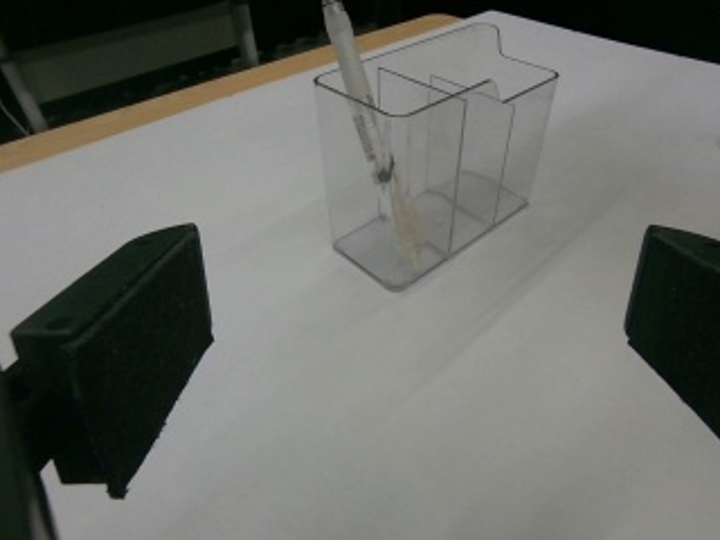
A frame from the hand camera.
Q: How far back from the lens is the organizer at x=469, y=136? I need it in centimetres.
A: 23.4 cm from the camera.
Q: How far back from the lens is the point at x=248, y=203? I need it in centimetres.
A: Somewhere near 34.0 cm.
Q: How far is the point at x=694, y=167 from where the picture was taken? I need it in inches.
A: About 13.6 in from the camera.
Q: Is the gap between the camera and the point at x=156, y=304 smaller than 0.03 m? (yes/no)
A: no
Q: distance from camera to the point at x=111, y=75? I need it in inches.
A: Roughly 64.0 in from the viewpoint.
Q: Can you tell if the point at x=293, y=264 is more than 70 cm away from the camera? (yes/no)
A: no
